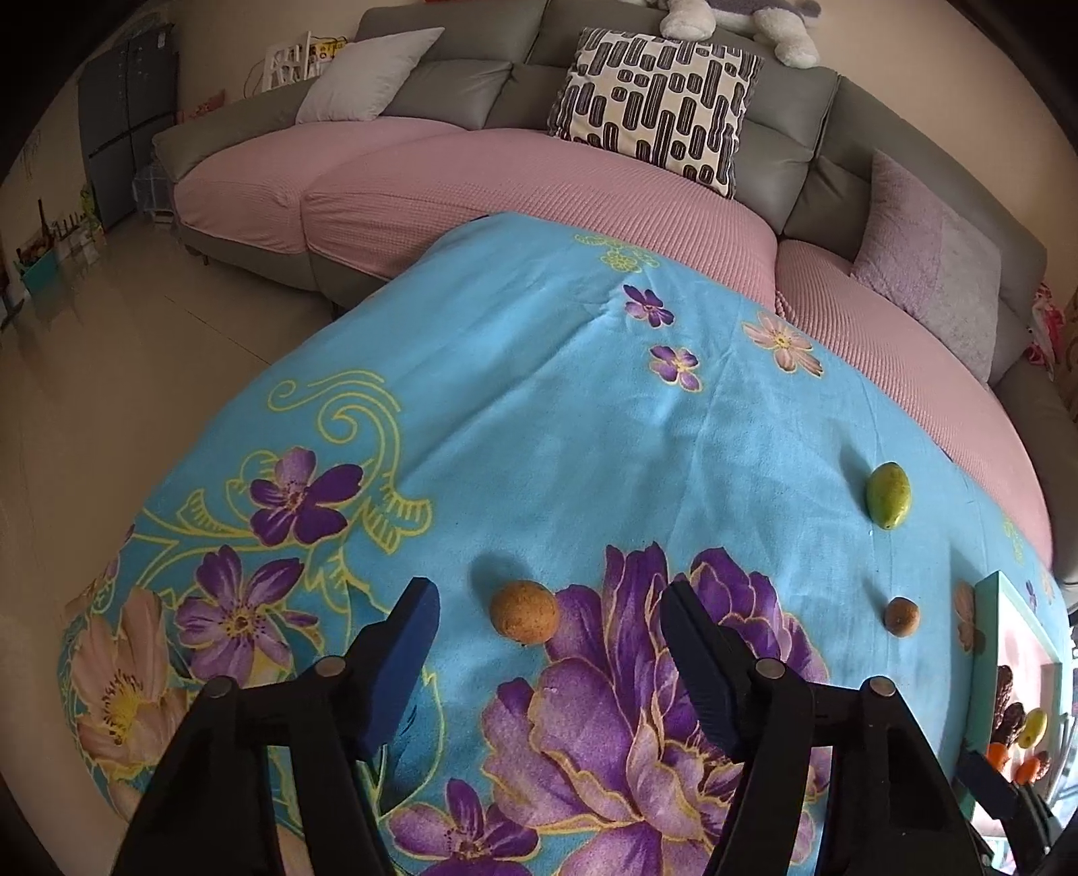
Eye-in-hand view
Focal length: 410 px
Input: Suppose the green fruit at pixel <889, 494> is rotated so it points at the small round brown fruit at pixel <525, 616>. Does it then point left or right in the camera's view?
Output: Left
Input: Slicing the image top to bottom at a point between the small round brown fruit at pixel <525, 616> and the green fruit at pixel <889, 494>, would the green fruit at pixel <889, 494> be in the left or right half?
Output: Right
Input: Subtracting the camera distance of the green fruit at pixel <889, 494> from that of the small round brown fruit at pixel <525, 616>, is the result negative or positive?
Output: Negative
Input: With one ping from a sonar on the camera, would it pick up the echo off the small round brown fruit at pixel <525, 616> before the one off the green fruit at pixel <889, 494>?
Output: Yes
